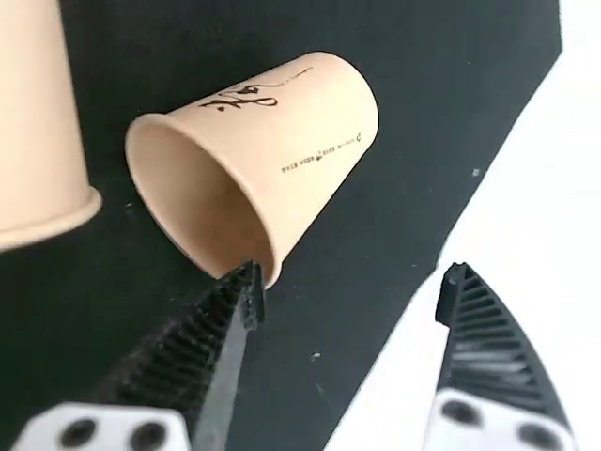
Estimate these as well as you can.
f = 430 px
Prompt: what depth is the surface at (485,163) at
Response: Looks like 16.6in.

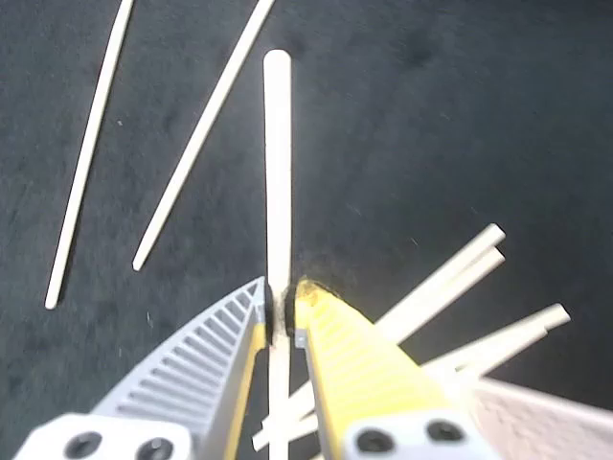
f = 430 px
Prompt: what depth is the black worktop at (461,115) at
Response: Looks like 10.5in.

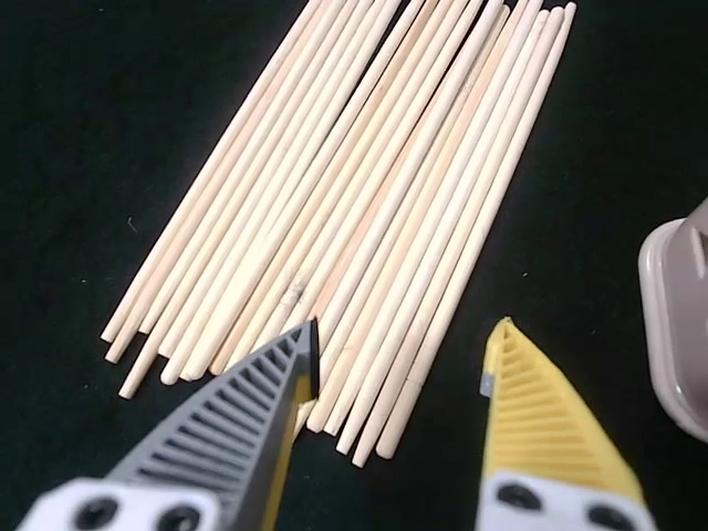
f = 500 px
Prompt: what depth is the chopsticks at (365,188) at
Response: Looks like 7.2in.

